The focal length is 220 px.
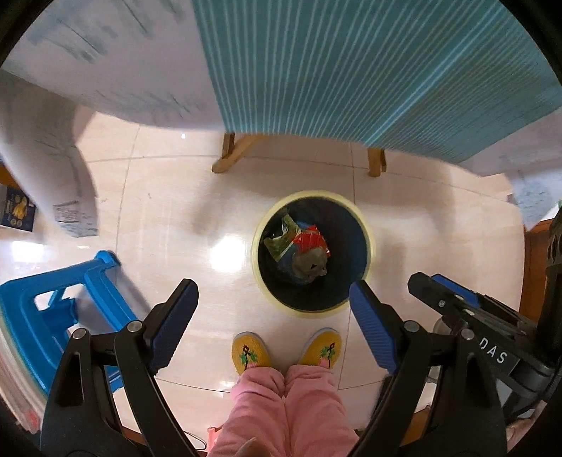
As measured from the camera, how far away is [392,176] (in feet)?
2.360

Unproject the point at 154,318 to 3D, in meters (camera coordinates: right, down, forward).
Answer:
(-0.057, 0.041, 0.080)

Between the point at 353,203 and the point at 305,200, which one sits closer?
the point at 305,200

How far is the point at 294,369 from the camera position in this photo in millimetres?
529

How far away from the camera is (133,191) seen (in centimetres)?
63.6

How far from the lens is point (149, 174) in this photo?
647 mm

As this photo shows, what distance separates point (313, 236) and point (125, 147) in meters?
0.773

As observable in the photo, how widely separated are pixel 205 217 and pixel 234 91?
584mm

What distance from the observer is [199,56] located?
7.3cm

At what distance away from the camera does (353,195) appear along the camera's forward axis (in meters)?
0.698

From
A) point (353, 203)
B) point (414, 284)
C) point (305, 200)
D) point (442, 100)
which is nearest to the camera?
point (442, 100)

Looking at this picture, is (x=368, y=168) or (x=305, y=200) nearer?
(x=305, y=200)

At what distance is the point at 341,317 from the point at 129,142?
1.003m

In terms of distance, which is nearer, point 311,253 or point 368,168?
point 311,253

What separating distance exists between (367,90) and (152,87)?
0.124 meters

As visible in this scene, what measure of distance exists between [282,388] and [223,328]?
0.849ft

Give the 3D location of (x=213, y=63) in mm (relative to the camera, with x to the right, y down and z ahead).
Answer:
(-32, -80, 79)

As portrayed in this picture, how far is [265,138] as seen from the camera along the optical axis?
69.4 centimetres

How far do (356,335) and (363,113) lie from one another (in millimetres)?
716

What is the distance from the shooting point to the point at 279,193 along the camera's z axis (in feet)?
2.221

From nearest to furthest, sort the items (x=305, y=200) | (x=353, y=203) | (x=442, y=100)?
(x=442, y=100) → (x=305, y=200) → (x=353, y=203)

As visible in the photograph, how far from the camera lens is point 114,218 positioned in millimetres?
620

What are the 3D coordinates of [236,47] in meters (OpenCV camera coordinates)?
(-0.019, -0.080, 0.070)
